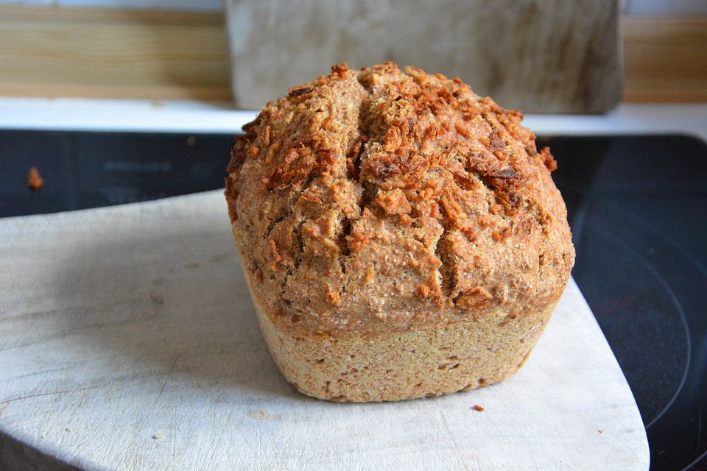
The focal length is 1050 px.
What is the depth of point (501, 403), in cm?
44.7
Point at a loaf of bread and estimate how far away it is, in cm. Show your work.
Pixel: (396, 233)
Edge pixels: (264, 110), (526, 357)
Size in the image = sqrt((526 - 264)^2 + (357 - 110)^2) = 360 px
Physical size ≈ 14.5 cm
Depth = focal length * physical size / size in the image = 1050 * 14.5 / 360 = 42.3 cm
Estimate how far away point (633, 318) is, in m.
0.518
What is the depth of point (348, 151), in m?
0.427
